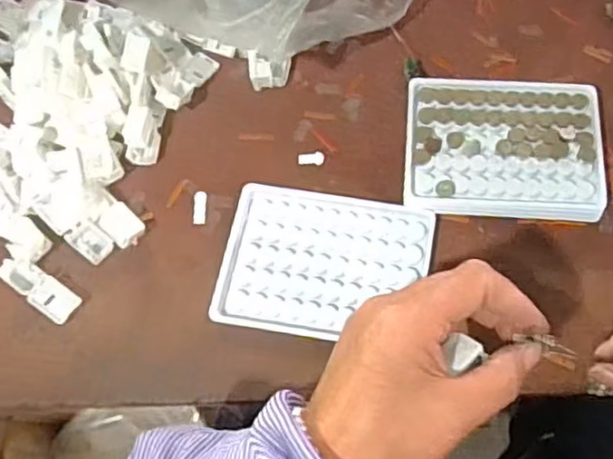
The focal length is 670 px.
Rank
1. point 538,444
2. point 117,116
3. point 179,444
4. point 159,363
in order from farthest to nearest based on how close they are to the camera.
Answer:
1. point 538,444
2. point 117,116
3. point 159,363
4. point 179,444

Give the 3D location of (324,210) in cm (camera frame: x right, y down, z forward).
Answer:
(1.3, -1.3, 45.6)

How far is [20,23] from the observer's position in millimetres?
522

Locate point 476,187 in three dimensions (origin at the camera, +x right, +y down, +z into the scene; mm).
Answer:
(113, -27, 431)

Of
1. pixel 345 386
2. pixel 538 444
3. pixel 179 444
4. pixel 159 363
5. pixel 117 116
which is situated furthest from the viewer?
pixel 538 444

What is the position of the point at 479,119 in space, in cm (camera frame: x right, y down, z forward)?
(11.9, -7.6, 44.8)

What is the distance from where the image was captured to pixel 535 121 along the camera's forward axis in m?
0.44

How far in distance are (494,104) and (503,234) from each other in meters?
0.09

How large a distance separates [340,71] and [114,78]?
0.525ft

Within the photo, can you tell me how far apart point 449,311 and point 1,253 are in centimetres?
30.4

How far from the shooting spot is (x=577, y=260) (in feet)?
1.41

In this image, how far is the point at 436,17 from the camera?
0.51 metres

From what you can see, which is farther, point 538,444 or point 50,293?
point 538,444

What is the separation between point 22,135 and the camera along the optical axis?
0.48m

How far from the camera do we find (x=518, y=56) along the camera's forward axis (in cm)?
48.8

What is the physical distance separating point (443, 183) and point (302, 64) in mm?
151

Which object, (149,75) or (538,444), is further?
(538,444)

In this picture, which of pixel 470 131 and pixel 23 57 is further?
pixel 23 57

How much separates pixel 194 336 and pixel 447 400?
0.632 feet

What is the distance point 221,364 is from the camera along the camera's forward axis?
43.0 centimetres

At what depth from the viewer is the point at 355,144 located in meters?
0.47

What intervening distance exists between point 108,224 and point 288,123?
14.0cm

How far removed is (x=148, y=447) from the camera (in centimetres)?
33.9
